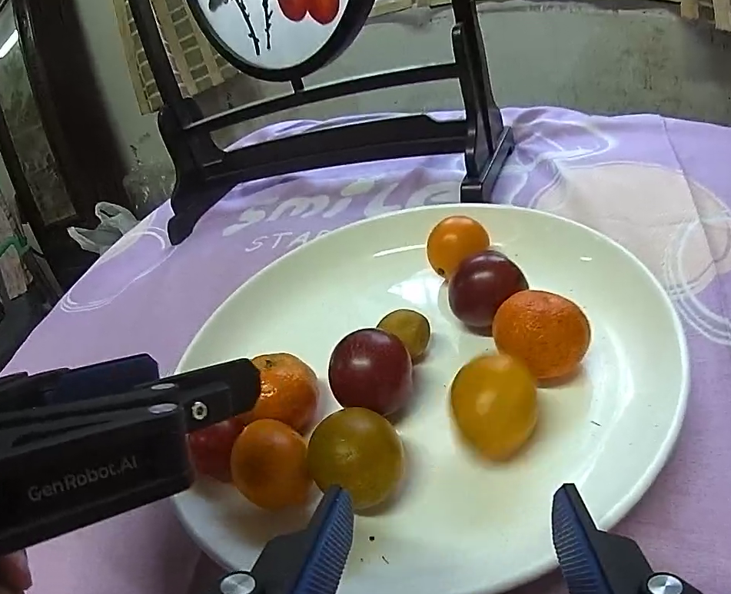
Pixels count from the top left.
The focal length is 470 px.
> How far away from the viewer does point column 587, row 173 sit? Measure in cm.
About 34.6 centimetres.
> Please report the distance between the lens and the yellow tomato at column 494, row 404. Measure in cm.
The depth is 17.2 centimetres.
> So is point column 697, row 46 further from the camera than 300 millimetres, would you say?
Yes.
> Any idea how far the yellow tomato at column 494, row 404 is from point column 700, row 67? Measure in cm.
I get 95.6 centimetres.
